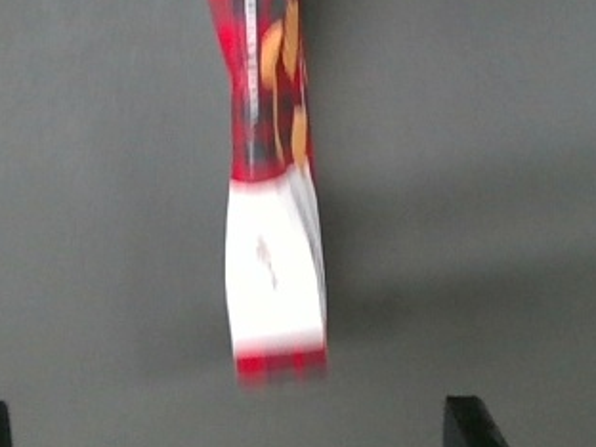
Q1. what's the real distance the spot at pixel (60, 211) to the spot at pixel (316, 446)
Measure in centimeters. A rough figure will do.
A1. My estimate is 20 centimeters.

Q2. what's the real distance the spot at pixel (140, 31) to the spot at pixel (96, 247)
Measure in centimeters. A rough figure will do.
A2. My estimate is 12 centimeters.

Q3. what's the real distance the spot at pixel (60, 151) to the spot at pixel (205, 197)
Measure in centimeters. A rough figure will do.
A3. My estimate is 9 centimeters.

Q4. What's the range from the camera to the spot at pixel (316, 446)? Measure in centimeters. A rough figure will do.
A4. Looks like 44 centimeters.

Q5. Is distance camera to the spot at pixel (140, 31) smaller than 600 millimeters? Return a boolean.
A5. True

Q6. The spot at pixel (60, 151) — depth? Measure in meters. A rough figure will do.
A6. It's roughly 0.41 meters from the lens.

